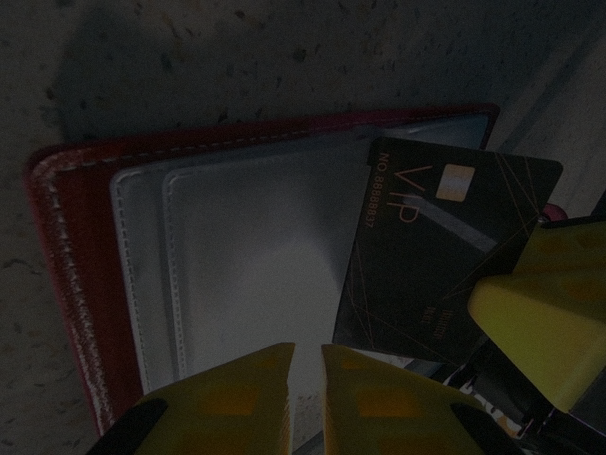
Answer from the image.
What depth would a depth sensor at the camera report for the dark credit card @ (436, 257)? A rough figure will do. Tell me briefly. 0.12 meters or so.
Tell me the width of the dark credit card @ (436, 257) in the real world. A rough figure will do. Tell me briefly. 0.05 meters wide.
